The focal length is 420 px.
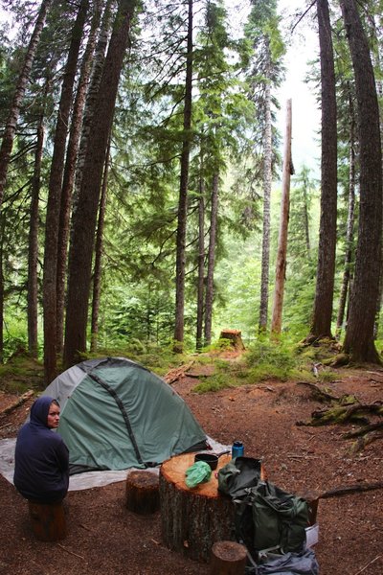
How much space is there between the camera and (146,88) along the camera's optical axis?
12852 mm

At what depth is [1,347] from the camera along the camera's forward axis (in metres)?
14.6

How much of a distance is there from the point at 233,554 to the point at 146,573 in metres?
1.09

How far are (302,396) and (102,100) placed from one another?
7408mm

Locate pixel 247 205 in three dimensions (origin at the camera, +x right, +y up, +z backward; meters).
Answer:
(2.43, 3.55, -18.34)

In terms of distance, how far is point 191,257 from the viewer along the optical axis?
17844 mm

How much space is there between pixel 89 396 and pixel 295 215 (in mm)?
20307

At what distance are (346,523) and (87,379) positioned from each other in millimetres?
4039

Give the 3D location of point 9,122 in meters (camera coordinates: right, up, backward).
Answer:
(-4.04, 3.66, -9.38)

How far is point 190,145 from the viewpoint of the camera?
1261 centimetres

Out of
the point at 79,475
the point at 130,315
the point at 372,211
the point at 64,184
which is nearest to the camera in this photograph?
the point at 79,475

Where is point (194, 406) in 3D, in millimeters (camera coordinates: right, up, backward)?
(68, -2418, -8594)

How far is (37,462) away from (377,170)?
31.6ft

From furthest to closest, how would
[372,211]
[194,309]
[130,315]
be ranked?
[194,309] > [130,315] > [372,211]

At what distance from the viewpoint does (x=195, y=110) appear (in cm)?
1376

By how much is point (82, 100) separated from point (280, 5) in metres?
11.5

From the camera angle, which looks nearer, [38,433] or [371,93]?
[38,433]

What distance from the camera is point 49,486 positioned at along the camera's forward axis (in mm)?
4301

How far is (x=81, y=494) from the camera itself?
5391 millimetres

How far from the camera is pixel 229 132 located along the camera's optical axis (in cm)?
1579

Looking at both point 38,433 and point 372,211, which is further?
point 372,211

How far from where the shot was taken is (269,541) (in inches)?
138
